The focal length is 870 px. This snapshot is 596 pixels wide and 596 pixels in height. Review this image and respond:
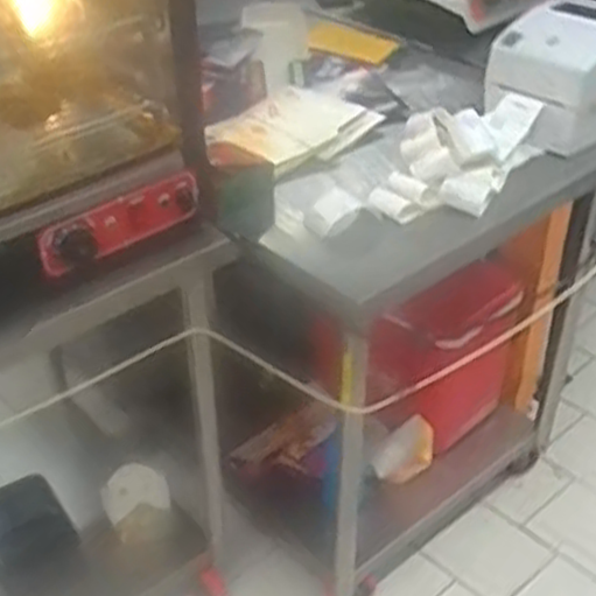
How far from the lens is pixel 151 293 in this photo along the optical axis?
3.956ft

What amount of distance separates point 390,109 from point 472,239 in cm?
34.8

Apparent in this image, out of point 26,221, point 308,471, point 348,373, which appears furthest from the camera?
point 308,471

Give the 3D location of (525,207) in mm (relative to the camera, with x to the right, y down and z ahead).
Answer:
(335, -133, 1330)

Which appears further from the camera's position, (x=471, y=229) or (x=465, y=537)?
(x=465, y=537)

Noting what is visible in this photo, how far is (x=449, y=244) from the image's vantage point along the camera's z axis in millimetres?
1282

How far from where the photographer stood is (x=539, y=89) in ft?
4.58

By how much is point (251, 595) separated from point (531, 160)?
0.97 m

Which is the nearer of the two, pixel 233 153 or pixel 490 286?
pixel 233 153

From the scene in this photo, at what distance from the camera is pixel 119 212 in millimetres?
1107

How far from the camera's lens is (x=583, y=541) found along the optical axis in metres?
1.87

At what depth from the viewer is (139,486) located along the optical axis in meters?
1.64

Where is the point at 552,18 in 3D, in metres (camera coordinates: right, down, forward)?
(0.399, -0.439, 1.441)

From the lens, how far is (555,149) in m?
1.43

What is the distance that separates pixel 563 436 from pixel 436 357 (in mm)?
710

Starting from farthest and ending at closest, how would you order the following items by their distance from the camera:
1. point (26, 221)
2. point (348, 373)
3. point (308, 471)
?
point (308, 471) → point (348, 373) → point (26, 221)

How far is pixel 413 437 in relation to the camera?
1.74 meters

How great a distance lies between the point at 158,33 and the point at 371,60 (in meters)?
0.72

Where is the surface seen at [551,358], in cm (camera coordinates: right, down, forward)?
(53.9, 13.1, 190.1)

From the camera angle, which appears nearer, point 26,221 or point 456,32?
point 26,221

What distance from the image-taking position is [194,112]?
1145 millimetres

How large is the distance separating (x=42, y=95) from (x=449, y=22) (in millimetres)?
1004

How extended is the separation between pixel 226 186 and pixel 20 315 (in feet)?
1.23
